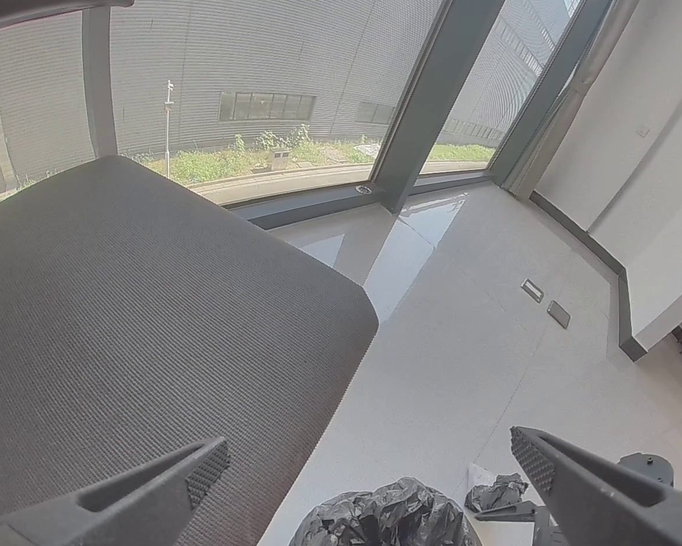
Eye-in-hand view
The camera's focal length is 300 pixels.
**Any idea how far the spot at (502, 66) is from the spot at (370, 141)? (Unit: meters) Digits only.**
0.968

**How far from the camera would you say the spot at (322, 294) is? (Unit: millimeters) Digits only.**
235

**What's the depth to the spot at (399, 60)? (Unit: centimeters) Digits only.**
92.3

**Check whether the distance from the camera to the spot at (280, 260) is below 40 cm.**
Yep

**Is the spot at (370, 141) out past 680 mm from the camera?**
Yep

